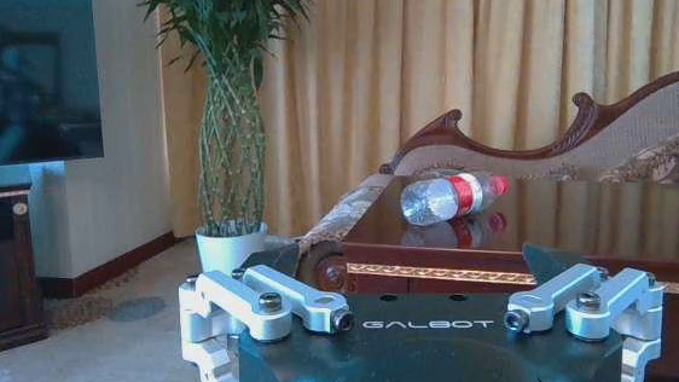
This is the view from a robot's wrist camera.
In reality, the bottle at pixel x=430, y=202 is 0.06 m wide.
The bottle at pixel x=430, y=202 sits 0.67 m from the camera.
